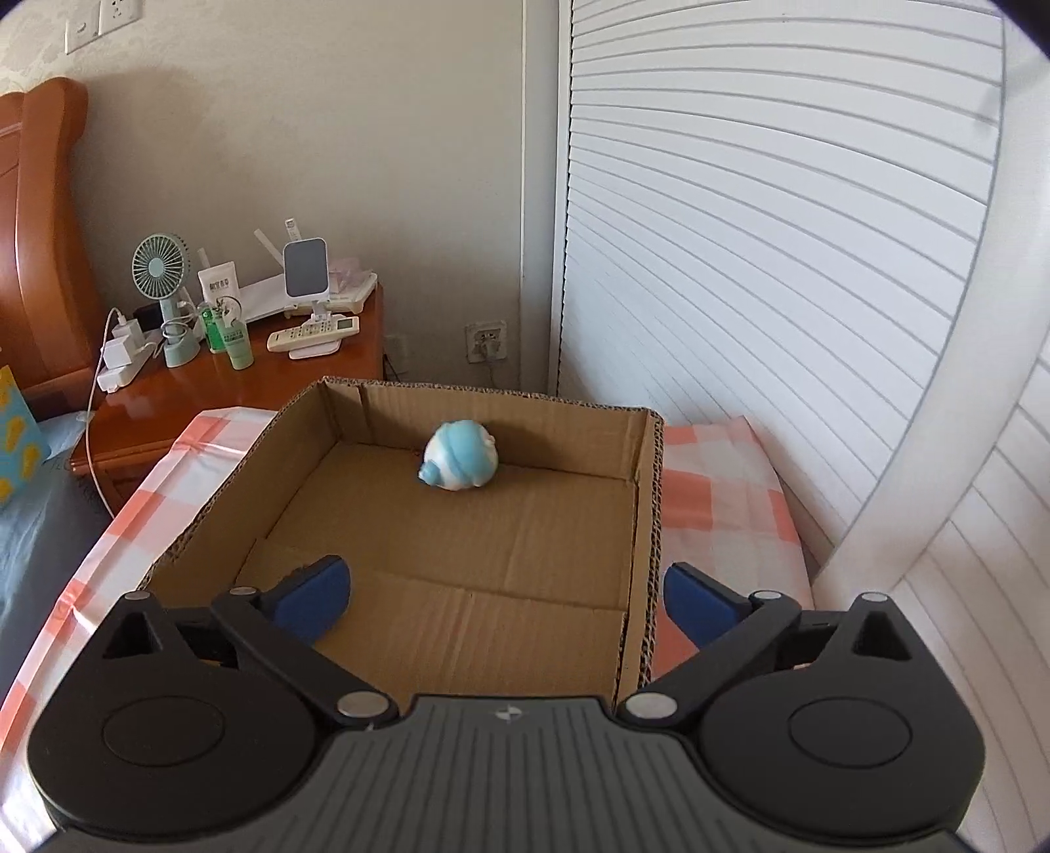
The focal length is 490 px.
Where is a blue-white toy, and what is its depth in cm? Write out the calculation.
Position in the image: (461, 457)
Edge pixels: (426, 446), (497, 465)
Size in pixels = sqrt((497 - 426)^2 + (465 - 446)^2) = 73 px
True size: about 4.7 cm
Distance from the camera = focal length * true size / size in pixels = 490 * 4.7 / 73 = 31.5 cm
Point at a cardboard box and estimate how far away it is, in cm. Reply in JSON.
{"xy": [519, 584], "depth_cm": 27.5}
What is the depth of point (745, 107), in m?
0.297
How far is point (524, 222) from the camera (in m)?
0.820
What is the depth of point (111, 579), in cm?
27.4
